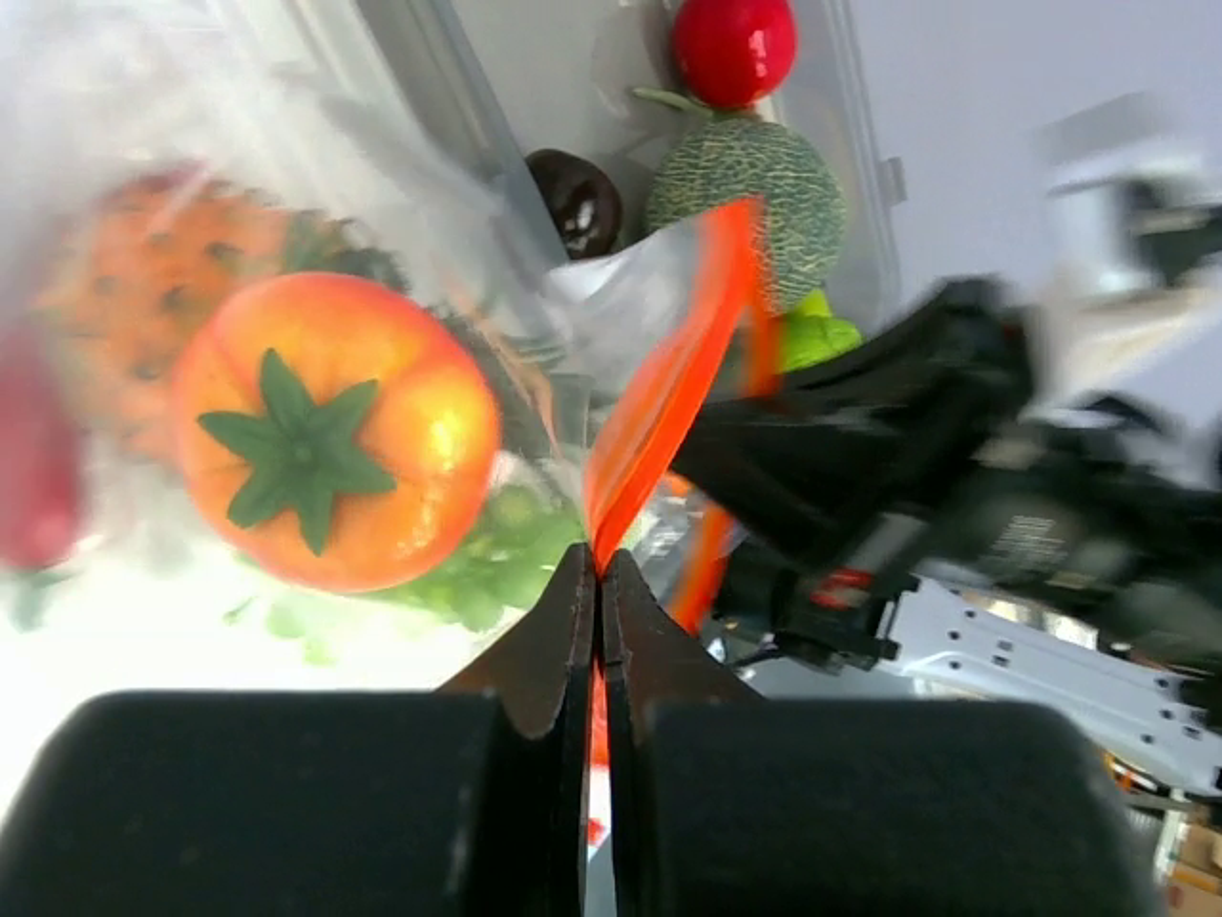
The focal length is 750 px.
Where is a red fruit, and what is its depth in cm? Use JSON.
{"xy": [736, 46], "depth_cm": 44.6}
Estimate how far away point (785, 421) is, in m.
0.236
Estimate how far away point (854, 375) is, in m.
0.238
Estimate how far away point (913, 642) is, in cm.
47.0
